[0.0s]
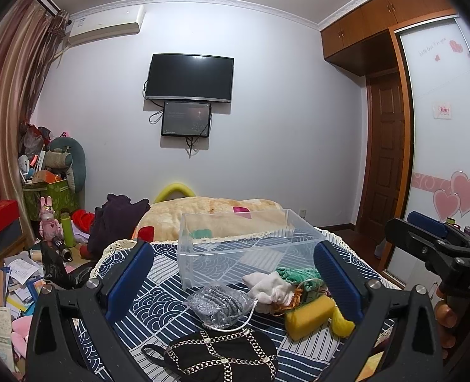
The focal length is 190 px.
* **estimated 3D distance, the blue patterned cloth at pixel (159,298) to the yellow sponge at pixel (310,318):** 22 centimetres
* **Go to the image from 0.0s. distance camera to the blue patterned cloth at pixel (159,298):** 25 centimetres
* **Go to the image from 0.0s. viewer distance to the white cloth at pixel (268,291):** 21 centimetres
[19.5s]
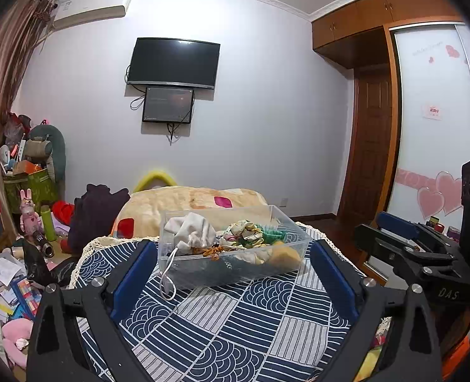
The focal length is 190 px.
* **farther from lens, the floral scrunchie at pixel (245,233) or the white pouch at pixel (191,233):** The floral scrunchie
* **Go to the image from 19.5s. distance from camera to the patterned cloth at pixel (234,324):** 22 centimetres
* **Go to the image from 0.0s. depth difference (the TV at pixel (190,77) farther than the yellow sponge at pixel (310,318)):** 118 centimetres
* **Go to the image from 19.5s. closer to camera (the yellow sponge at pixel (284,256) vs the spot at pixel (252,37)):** The yellow sponge at pixel (284,256)
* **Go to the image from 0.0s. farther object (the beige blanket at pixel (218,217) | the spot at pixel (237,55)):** The spot at pixel (237,55)
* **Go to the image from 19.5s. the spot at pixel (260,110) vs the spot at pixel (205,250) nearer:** The spot at pixel (205,250)
